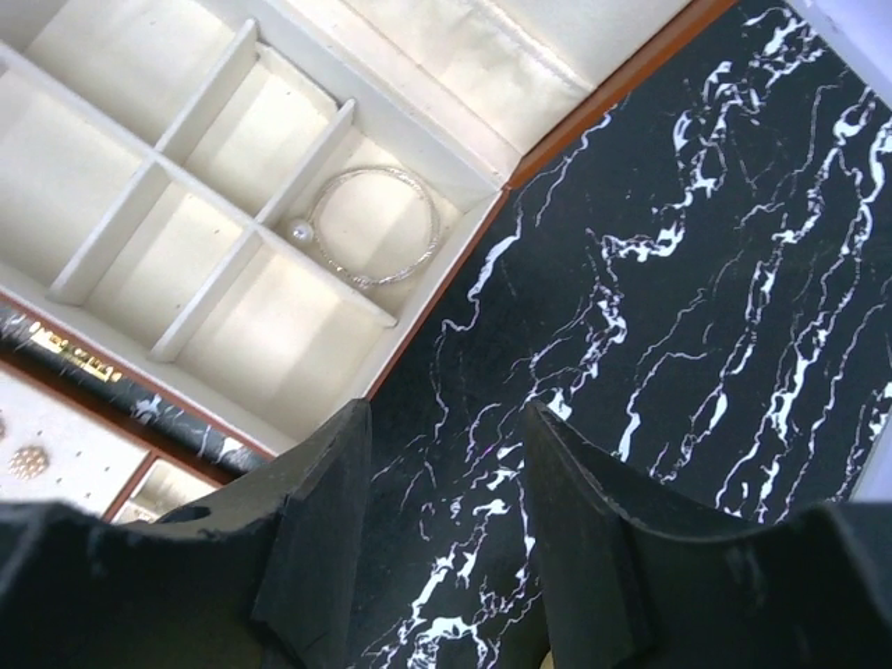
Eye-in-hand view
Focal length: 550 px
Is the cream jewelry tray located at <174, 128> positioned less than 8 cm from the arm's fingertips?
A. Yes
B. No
B
